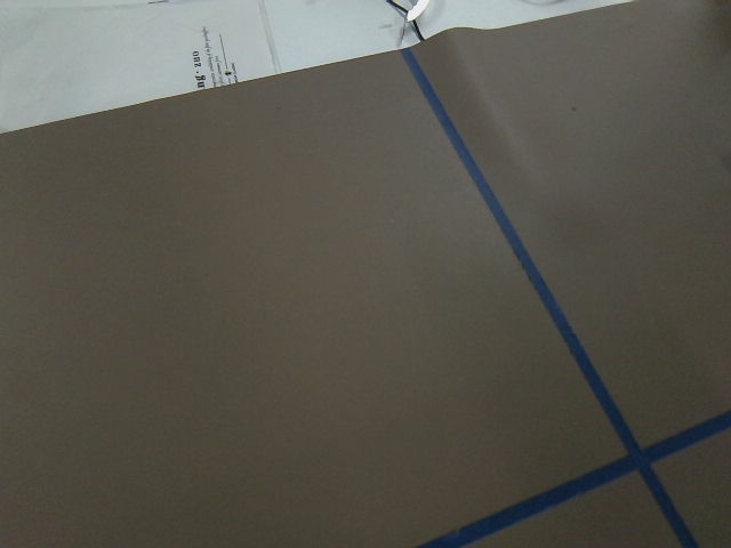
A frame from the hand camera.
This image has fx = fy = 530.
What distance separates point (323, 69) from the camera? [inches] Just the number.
19

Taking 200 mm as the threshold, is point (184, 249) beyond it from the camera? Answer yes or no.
yes

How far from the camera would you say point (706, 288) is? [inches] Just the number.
16

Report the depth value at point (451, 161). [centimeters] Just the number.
45

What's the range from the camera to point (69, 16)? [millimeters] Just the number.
624

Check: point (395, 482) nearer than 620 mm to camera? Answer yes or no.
yes

